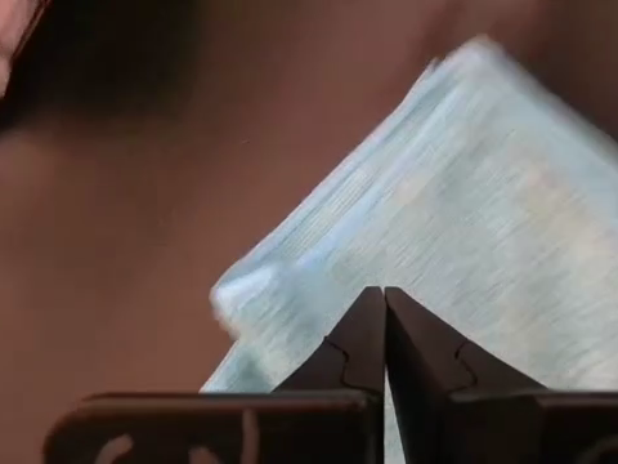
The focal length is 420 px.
Determine the additional camera distance of the spot at (71, 184) over the spot at (507, 387). Answer in inches.
Answer: 5
Determine the additional camera distance of the spot at (434, 172) over the spot at (421, 397). Answer in inches.
Answer: 3
Is it the case that the spot at (609, 295) lies farther from the camera than the spot at (262, 273)?
Answer: no
is the camera less than 3.5 inches away from the spot at (541, 263)
Answer: no
How much is the distance from the spot at (71, 184) to the spot at (421, 397)? Answer in inches.
Answer: 7
How far is the spot at (507, 387) away from the spot at (262, 273)? Answer in inches.
Answer: 4
